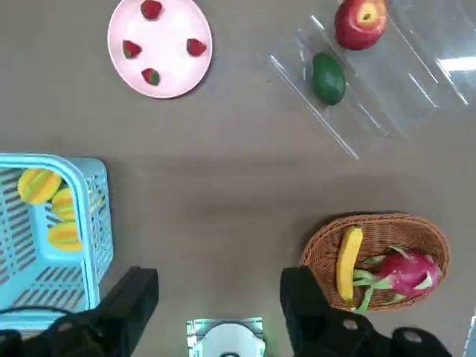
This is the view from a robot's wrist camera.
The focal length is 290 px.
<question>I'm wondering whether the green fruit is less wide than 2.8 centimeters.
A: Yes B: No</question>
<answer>B</answer>
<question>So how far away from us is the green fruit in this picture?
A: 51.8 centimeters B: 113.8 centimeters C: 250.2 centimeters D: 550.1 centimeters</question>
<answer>A</answer>
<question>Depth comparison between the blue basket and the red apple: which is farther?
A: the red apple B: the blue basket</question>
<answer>B</answer>
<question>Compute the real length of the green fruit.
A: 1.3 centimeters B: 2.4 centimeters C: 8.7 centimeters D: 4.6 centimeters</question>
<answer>C</answer>
